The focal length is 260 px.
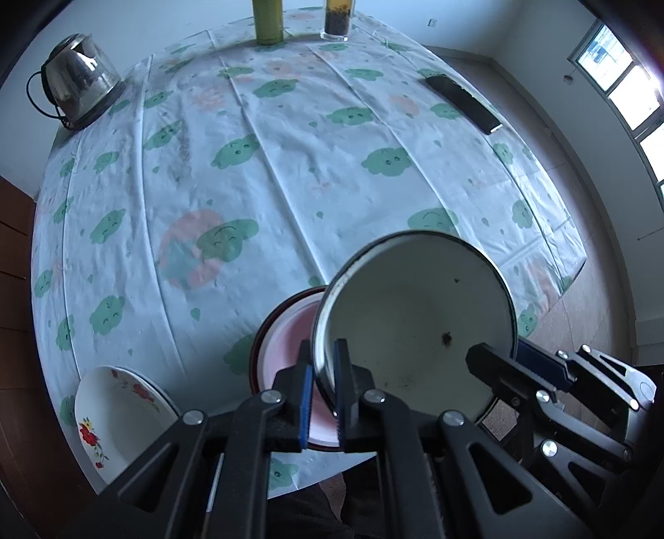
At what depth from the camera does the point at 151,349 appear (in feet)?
0.726

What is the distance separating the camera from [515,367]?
0.286 ft

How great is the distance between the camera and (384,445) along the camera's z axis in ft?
0.197

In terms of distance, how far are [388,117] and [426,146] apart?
69mm

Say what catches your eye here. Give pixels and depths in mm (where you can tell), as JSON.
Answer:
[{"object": "black phone", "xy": [462, 103], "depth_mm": 327}, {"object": "glass tea bottle", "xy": [338, 19]}, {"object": "kettle", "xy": [78, 78]}, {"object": "table", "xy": [291, 174], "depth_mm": 271}, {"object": "white enamel bowl", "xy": [419, 323], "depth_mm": 144}, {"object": "green flask", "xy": [268, 21]}]

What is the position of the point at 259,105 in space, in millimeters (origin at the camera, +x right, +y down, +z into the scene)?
(-94, -259, 295)

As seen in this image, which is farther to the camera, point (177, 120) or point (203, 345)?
point (177, 120)

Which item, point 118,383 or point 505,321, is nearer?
point 505,321

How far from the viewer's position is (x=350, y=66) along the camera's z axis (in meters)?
0.329

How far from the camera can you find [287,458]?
0.686ft

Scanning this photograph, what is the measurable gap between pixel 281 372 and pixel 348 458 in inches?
7.42

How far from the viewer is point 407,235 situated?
0.368 feet

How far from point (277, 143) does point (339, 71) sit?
0.212m

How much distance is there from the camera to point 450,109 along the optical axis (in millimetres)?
324

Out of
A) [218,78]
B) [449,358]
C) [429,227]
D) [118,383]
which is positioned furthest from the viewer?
[218,78]

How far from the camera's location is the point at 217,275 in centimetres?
24.2

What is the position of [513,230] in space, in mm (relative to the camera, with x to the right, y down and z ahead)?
(267, -75, 281)

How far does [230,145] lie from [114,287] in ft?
0.762
